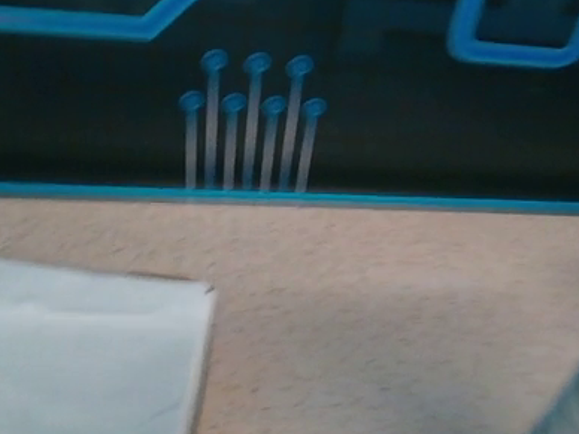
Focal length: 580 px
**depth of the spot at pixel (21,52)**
Approximately 48.6cm.

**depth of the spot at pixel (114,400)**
Approximately 31.8cm.

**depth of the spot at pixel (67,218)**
Approximately 51.7cm.

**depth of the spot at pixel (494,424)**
Approximately 40.4cm.

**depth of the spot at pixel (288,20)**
Approximately 49.4cm.

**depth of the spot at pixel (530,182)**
Approximately 63.3cm.

